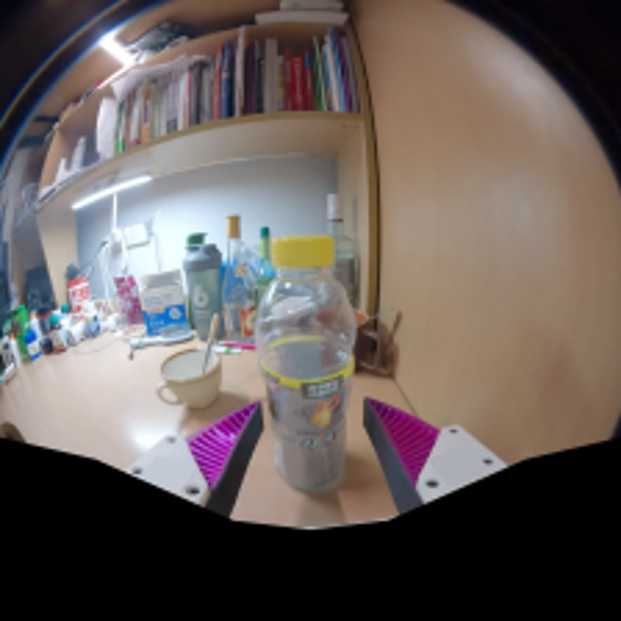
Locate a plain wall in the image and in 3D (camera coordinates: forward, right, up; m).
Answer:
[486,223], at (0.162, 0.155, 0.076)

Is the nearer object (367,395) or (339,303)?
(339,303)

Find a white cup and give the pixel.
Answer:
(189, 372)

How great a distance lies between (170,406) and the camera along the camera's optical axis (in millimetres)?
310

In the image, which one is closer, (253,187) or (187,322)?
(187,322)

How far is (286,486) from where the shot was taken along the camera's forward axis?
0.660 feet

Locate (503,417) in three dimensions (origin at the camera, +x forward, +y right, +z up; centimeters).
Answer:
(14.2, 16.7, -9.4)

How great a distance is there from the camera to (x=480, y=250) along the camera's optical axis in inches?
6.98

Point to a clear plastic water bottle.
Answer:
(309, 375)

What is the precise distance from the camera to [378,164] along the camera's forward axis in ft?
1.244

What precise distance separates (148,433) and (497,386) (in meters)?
0.414

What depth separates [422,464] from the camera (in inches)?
2.84

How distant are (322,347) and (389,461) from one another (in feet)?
0.250

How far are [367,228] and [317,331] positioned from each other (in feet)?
1.137

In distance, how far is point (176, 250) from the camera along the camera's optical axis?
0.744 metres

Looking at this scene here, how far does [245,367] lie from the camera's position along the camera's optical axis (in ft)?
1.439

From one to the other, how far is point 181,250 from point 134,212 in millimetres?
279

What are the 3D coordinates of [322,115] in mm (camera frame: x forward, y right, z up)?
(345, 21, 365)

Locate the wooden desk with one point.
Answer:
(112, 417)

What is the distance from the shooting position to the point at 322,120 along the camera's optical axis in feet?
1.176
